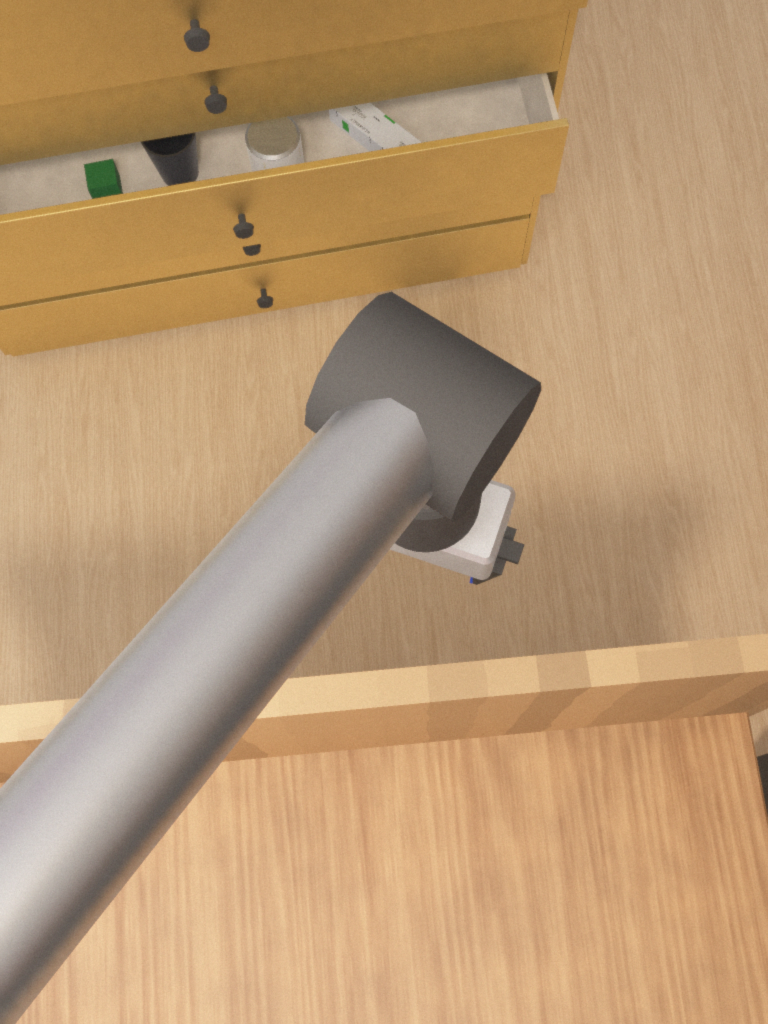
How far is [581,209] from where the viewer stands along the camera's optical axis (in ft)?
6.589

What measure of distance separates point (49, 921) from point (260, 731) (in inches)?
13.21

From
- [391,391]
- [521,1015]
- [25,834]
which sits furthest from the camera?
[521,1015]

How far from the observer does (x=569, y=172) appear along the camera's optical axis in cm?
203.1

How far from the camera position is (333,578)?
0.408 meters

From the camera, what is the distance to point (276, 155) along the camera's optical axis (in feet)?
4.972

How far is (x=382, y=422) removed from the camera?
43.2 centimetres

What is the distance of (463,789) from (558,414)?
45.79 inches

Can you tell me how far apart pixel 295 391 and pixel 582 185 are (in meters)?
0.634

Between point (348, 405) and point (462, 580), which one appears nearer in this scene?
point (348, 405)

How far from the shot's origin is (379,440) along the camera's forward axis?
42.8 centimetres

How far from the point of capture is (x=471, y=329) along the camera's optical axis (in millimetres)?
1943

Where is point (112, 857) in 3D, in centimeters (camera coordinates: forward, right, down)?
(35.3, -8.4, 10.7)

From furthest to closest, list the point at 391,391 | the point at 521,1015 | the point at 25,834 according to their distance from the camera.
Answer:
1. the point at 521,1015
2. the point at 391,391
3. the point at 25,834

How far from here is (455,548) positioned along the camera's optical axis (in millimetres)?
603

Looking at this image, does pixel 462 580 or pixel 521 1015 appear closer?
pixel 521 1015

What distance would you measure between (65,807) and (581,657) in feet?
1.132

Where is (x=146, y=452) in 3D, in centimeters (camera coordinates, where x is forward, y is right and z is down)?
(188.7, -39.2, -9.8)

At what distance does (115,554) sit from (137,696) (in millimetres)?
1509

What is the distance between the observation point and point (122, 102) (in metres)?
1.382

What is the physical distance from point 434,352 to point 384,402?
0.092 feet

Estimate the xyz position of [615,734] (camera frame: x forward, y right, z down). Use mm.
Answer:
(822, 167, 160)

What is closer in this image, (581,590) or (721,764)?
(721,764)
